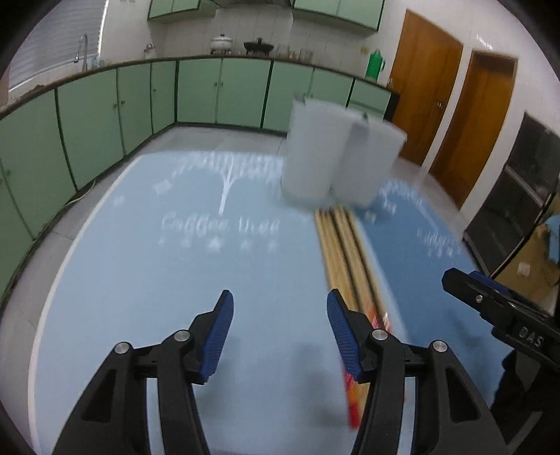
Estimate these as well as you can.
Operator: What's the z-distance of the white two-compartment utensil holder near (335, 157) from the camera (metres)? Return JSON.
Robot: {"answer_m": 0.240}
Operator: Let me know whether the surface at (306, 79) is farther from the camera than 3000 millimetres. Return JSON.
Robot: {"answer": false}
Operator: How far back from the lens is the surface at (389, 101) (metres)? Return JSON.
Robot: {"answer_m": 1.494}
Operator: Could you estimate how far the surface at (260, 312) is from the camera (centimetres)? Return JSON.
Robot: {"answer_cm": 16.3}
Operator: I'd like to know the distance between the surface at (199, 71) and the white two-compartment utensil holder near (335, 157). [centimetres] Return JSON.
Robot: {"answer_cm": 207.5}
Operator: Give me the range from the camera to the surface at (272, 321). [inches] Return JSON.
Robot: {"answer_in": 6.2}
